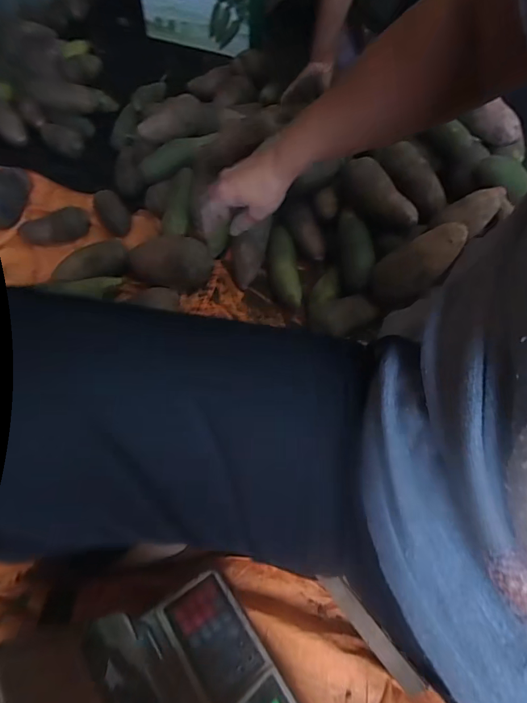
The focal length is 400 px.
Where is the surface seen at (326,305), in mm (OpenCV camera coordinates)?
(117, -84, 738)

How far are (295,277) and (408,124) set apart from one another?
406 millimetres

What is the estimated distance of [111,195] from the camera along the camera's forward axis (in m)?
0.856

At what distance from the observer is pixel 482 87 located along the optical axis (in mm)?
312

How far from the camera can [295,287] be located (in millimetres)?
736

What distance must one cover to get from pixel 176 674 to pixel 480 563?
1.223 feet

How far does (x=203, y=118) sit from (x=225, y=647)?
3.033ft

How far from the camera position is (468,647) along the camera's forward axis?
196 millimetres

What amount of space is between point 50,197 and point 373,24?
0.785 meters

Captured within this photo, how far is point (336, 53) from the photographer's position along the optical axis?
94.0 cm

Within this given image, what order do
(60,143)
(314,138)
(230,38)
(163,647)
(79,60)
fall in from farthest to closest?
(230,38)
(79,60)
(60,143)
(163,647)
(314,138)

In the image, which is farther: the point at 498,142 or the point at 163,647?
the point at 498,142

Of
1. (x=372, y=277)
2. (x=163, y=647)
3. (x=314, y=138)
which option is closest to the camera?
(x=314, y=138)

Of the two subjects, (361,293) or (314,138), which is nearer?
(314,138)

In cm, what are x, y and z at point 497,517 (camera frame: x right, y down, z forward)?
(10.0, 7.1, 17.2)

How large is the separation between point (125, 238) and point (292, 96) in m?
0.535

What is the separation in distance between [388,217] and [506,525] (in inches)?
24.82

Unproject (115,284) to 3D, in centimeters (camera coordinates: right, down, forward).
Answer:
(-27.9, -12.7, 75.5)

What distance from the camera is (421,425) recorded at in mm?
238

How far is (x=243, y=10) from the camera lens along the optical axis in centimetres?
114.8

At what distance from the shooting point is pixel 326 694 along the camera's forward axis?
493 millimetres

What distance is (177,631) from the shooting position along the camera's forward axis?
0.458 meters

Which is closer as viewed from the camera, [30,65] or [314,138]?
[314,138]
